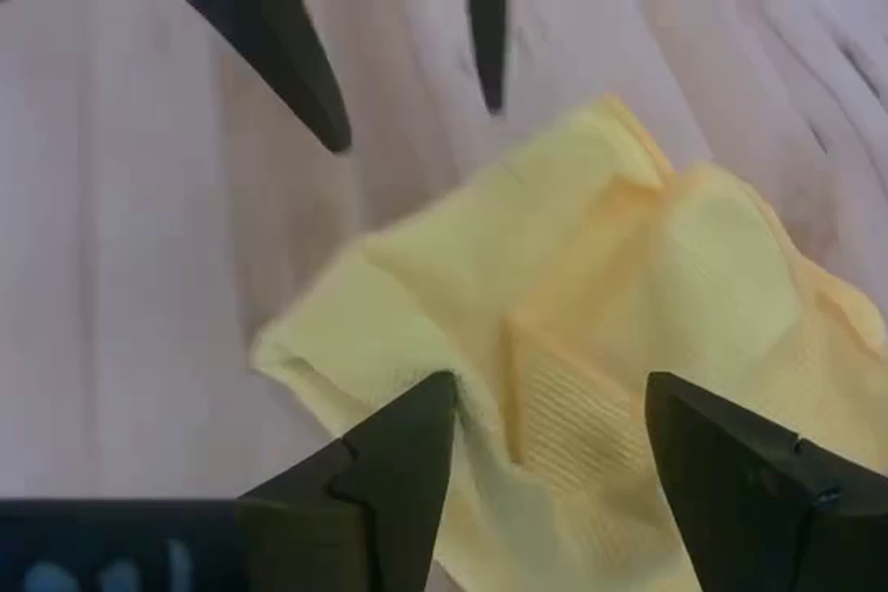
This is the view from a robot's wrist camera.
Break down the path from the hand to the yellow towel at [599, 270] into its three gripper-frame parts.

Right by 1.6 centimetres, up by 1.4 centimetres, forward by 3.9 centimetres.

